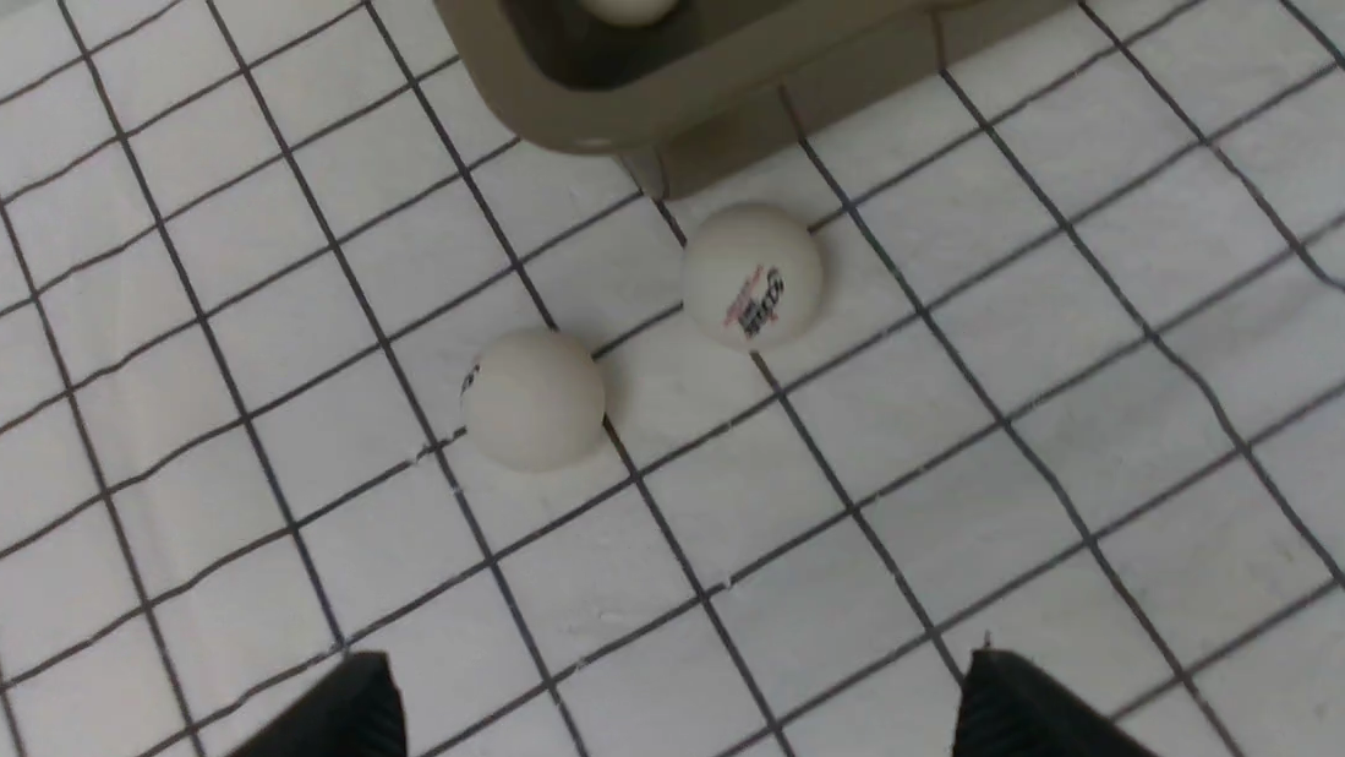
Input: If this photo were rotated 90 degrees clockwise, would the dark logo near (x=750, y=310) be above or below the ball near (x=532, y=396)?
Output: below
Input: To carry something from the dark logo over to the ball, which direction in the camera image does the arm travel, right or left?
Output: left
